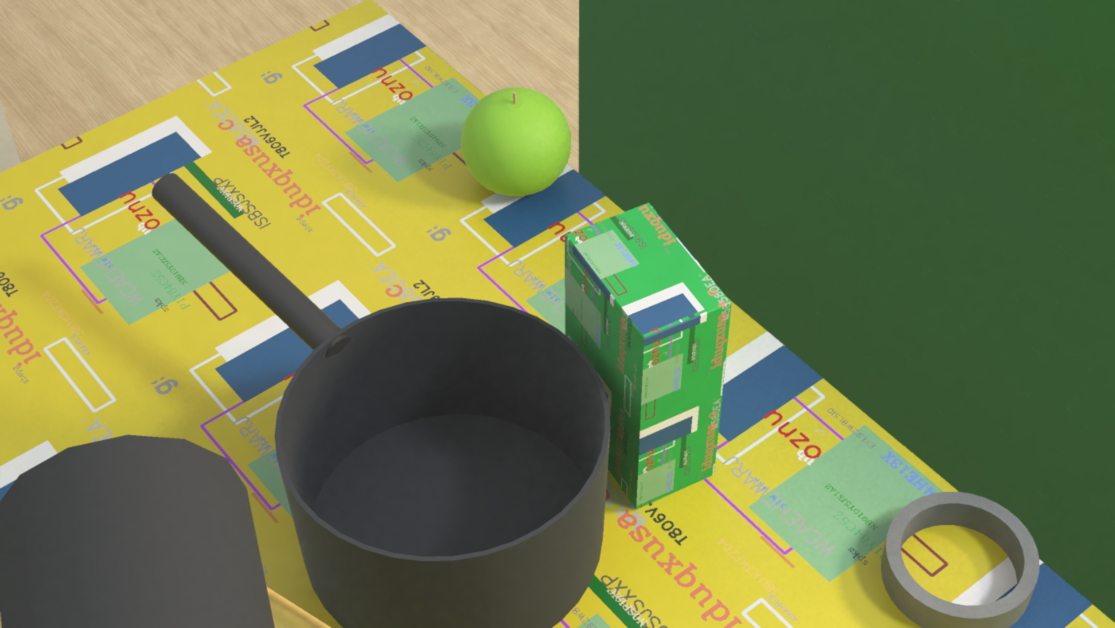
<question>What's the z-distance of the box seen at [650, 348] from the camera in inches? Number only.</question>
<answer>38.4</answer>
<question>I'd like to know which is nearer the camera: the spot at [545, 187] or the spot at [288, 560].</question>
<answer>spot at [288, 560]</answer>
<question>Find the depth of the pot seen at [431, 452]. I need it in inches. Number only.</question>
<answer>44.1</answer>
